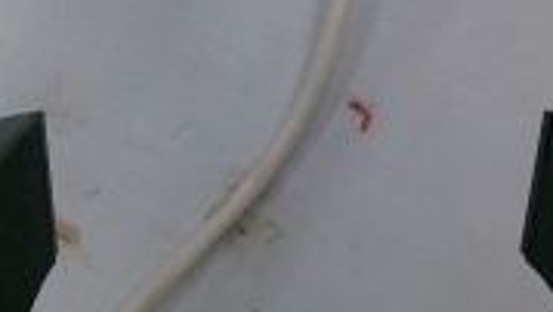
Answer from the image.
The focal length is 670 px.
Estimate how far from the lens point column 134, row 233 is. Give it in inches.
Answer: 9.1 inches
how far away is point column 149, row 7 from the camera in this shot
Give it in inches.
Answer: 8.9 inches
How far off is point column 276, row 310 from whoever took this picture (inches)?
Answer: 9.1 inches
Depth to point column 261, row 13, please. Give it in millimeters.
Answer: 225 millimeters
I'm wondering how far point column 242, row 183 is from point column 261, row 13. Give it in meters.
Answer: 0.057 meters
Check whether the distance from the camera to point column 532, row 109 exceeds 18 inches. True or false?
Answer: False
